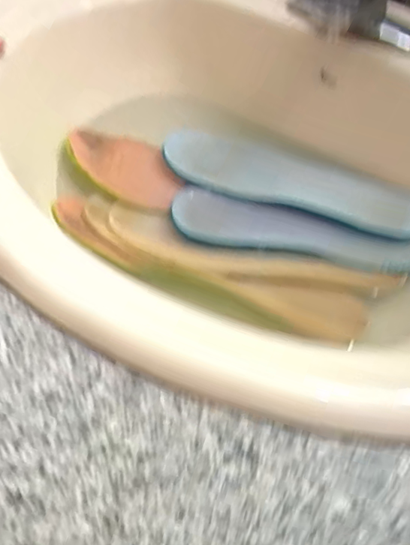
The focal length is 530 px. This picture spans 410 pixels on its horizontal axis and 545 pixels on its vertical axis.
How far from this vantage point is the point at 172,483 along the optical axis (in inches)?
9.04

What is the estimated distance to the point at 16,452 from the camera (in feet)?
0.762

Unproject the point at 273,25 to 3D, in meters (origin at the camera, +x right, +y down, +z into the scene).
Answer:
(0.062, -0.224, 0.472)

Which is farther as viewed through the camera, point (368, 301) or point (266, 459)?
point (368, 301)

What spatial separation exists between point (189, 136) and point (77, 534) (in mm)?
368

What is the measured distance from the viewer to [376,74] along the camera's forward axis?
46.3cm

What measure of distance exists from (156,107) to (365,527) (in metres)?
0.416

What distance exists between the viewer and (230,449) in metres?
0.241

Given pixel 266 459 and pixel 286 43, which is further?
pixel 286 43

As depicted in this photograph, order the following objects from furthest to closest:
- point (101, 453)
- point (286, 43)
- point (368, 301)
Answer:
point (286, 43) > point (368, 301) > point (101, 453)

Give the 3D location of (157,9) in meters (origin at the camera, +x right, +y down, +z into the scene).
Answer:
(-0.044, -0.244, 0.481)

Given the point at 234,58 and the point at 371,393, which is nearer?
the point at 371,393

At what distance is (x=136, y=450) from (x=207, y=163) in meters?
0.297

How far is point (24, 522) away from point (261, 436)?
0.105 meters

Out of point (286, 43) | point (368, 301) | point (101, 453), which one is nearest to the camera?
point (101, 453)

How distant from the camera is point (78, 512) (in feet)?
0.723

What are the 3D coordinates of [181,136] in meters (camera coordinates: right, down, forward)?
(-0.022, -0.129, 0.494)

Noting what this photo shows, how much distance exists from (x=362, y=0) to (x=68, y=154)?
0.893 ft

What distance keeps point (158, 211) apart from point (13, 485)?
0.867 ft

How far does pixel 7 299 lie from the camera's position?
27.8 centimetres

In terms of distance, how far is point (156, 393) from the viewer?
254 mm

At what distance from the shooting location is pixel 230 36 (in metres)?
0.483

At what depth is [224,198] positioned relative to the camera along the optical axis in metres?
0.451
